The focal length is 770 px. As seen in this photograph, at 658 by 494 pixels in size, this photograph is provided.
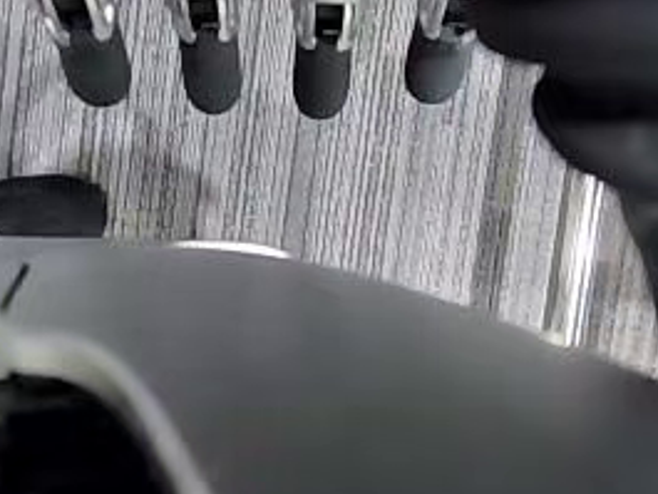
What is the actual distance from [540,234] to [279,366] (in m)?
0.66

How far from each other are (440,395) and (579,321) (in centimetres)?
69.4

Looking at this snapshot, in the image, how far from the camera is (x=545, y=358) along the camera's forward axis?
0.262 feet

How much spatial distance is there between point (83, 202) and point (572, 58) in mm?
524

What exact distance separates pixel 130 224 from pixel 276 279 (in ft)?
1.63

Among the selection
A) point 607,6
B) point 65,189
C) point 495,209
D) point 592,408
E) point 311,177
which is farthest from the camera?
point 495,209

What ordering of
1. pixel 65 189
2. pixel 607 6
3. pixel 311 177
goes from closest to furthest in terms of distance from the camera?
1. pixel 607 6
2. pixel 65 189
3. pixel 311 177

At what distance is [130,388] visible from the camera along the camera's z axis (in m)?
0.08

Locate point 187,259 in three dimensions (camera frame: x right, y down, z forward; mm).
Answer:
(-28, 3, 152)

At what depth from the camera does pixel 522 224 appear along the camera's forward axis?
699mm

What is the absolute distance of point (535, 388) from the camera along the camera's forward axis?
0.244 ft

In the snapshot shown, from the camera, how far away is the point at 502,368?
0.255 feet

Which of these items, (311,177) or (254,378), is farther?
(311,177)

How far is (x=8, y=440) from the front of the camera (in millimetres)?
76

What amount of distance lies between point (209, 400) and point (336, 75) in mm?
169

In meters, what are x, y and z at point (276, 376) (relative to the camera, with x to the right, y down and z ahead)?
(-0.005, 0.013, 0.077)

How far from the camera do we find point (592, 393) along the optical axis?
74 millimetres

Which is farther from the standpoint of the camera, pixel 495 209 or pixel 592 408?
pixel 495 209

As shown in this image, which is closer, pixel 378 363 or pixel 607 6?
pixel 607 6

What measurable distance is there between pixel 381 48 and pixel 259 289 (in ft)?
1.87

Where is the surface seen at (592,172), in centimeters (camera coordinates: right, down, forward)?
(2.1, -0.6, 6.1)

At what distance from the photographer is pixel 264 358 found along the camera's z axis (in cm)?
8.0

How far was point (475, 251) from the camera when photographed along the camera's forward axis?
0.68 metres
